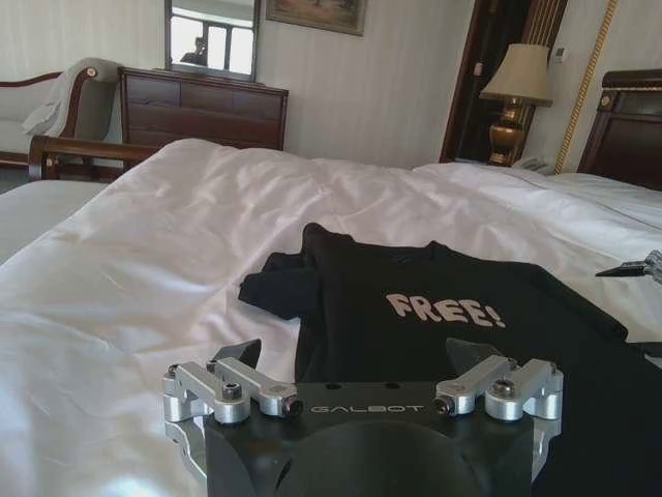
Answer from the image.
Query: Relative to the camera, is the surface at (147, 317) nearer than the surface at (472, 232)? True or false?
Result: true
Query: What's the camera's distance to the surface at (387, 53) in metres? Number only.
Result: 3.472
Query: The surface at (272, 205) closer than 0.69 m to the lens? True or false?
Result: false
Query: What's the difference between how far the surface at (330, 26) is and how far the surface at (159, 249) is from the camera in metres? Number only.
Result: 2.709
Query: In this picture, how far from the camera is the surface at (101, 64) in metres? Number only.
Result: 2.549
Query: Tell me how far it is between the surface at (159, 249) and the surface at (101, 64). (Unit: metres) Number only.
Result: 2.588
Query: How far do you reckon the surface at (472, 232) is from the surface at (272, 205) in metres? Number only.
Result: 0.456
